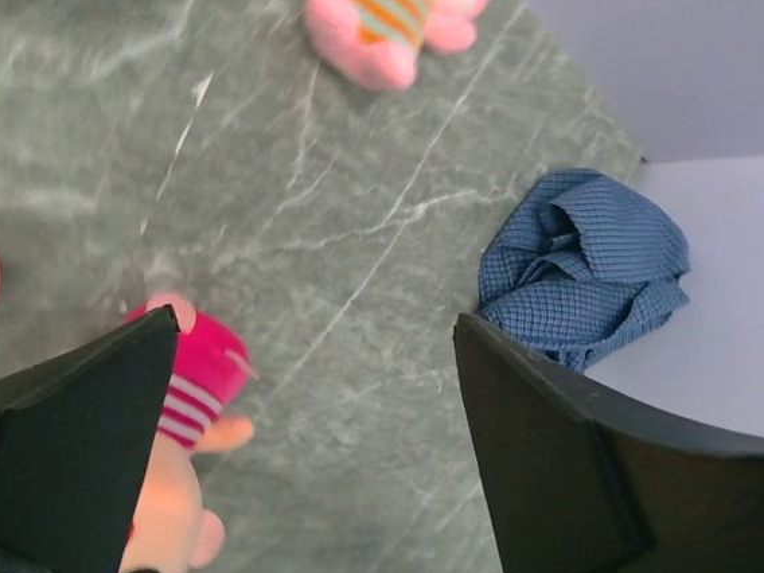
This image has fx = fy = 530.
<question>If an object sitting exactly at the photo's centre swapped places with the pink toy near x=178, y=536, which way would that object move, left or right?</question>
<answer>Left</answer>
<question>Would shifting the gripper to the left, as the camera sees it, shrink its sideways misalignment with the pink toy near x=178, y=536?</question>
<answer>Yes</answer>
